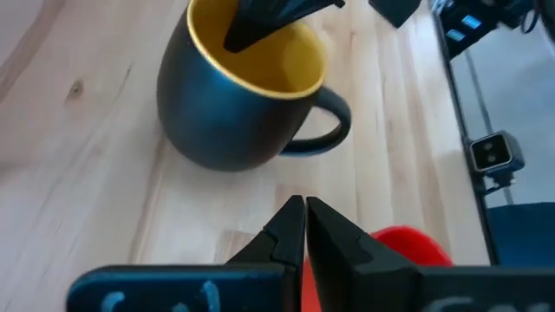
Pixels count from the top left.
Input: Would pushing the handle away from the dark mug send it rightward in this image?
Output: yes
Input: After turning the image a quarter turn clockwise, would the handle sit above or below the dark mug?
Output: below
